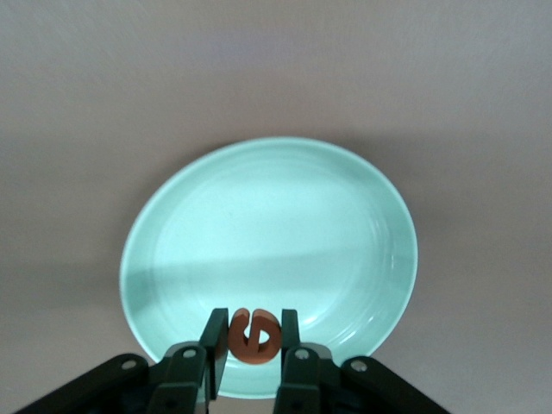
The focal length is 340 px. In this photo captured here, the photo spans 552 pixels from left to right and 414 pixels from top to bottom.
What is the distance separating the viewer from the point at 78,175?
203 mm

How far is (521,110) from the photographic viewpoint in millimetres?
233

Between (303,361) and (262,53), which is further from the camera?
(262,53)

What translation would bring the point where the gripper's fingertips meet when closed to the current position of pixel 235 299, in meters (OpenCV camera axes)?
(-0.021, 0.007, 0.079)

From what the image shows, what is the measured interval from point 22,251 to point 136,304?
3.19 inches

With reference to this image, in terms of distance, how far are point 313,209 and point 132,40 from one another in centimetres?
14.7

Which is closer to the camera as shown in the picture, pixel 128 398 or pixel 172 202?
pixel 128 398

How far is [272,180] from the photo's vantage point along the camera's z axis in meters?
0.214

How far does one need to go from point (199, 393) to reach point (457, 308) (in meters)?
0.264

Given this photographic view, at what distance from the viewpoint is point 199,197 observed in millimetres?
208

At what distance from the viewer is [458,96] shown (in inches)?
8.74

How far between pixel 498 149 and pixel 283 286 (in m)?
0.186

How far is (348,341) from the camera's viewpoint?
26.2cm

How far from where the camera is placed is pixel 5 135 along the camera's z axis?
0.190 m

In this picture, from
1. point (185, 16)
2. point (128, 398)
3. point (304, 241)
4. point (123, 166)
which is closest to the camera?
point (128, 398)

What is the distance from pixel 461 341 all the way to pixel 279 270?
0.193 meters

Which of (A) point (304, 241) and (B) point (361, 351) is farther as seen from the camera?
(B) point (361, 351)

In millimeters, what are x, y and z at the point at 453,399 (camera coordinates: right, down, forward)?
(173, 190, 327)

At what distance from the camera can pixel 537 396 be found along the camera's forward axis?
344 millimetres

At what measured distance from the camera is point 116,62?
0.610 feet

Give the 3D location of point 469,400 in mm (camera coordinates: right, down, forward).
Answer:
(192, 193, 331)

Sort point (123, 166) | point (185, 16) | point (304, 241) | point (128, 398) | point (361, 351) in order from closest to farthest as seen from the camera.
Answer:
point (128, 398) < point (185, 16) < point (123, 166) < point (304, 241) < point (361, 351)

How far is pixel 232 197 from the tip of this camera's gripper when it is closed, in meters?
0.085

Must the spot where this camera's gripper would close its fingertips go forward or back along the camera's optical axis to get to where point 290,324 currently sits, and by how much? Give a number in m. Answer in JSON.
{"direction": "back", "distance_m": 0.023}

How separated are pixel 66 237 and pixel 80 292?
0.042 m

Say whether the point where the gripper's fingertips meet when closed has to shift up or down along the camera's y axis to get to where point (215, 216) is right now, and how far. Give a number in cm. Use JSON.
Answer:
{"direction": "up", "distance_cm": 5.4}

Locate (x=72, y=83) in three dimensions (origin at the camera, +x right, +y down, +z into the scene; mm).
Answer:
(-116, -70, 186)
